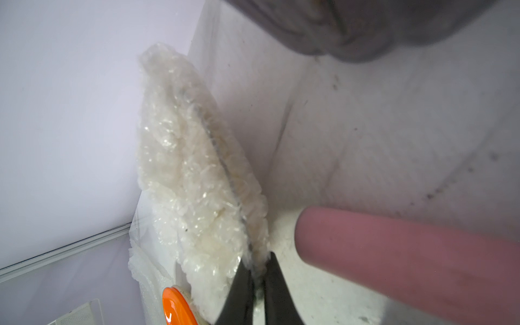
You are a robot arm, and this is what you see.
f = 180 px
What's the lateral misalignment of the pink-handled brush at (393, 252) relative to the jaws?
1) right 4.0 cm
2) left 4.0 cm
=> 1
